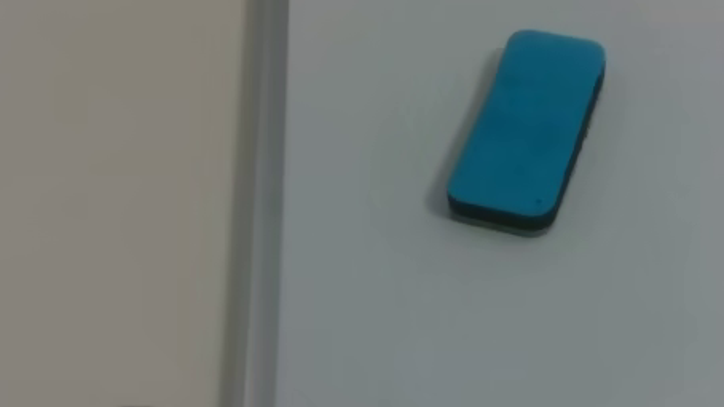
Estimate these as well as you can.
The eraser at column 528, row 131 less wide than 60 mm?
[1] No
[2] Yes
2

